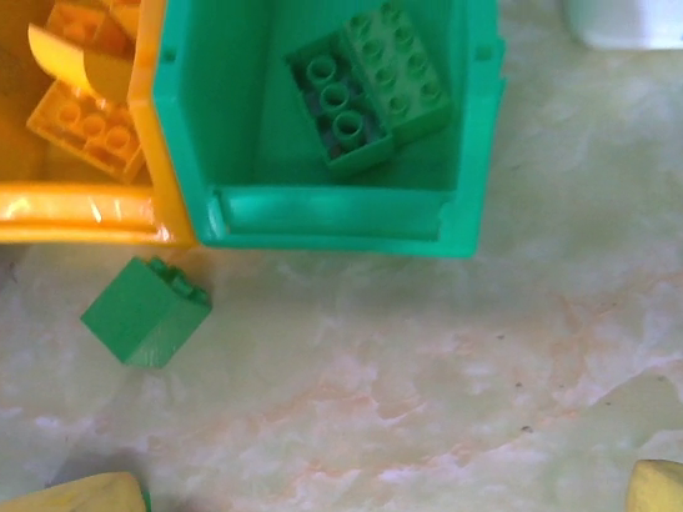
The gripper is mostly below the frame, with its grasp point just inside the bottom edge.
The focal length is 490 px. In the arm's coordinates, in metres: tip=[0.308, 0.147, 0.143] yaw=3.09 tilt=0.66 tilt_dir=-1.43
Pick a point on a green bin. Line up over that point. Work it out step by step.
Green bin: at (332, 216)
Where the gripper would land: (424, 441)
Offset right in the image ≈ -0.031 m
Offset up in the image ≈ 0.092 m
Image right, in the arm's axes = (cos(yaw), sin(yaw)) = (cos(3.09), sin(3.09)) = (-0.999, 0.052)
Image up, in the arm's axes = (-sin(yaw), cos(yaw)) = (-0.052, -0.999)
Move = offset right × image right + offset up × image up = -0.031 × (-0.999, 0.052) + 0.092 × (-0.052, -0.999) = (0.026, -0.094) m
Target = tip + move = (0.308, 0.147) + (0.026, -0.094) = (0.334, 0.053) m
Length of the move = √(0.026² + (-0.094)²) = 0.098 m
Lined up before moving (within 0.02 m)? 0.098 ≥ 0.02, so no
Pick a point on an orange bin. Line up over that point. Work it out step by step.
Orange bin: at (65, 225)
Where the gripper would land: (424, 441)
Offset right in the image ≈ -0.156 m
Offset up in the image ≈ 0.098 m
Image right, in the arm's axes = (cos(yaw), sin(yaw)) = (cos(3.09), sin(3.09)) = (-0.999, 0.052)
Image up, in the arm's axes = (-sin(yaw), cos(yaw)) = (-0.052, -0.999)
Move = offset right × image right + offset up × image up = -0.156 × (-0.999, 0.052) + 0.098 × (-0.052, -0.999) = (0.151, -0.106) m
Target = tip + move = (0.308, 0.147) + (0.151, -0.106) = (0.459, 0.041) m
Length of the move = √(0.151² + (-0.106)²) = 0.184 m
Lined up before moving (within 0.02 m)? 0.184 ≥ 0.02, so no
